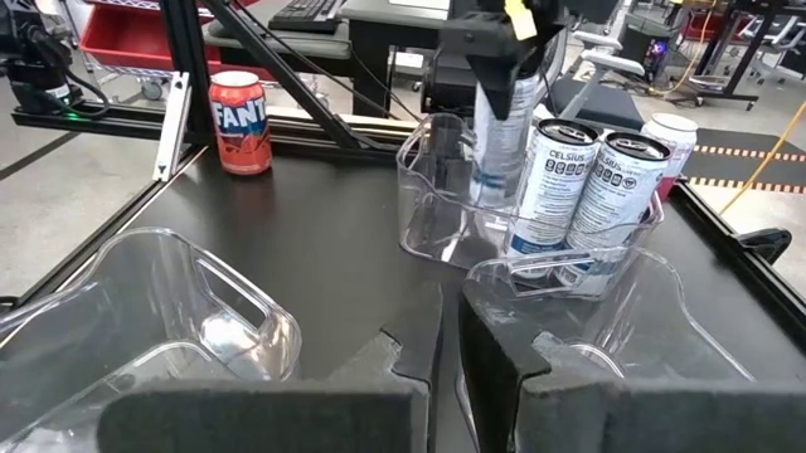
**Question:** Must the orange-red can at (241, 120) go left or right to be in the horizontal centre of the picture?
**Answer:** right

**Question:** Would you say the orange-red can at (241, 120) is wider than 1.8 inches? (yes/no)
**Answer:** Yes.

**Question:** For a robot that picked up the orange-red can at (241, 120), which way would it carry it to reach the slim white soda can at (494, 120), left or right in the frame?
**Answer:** right

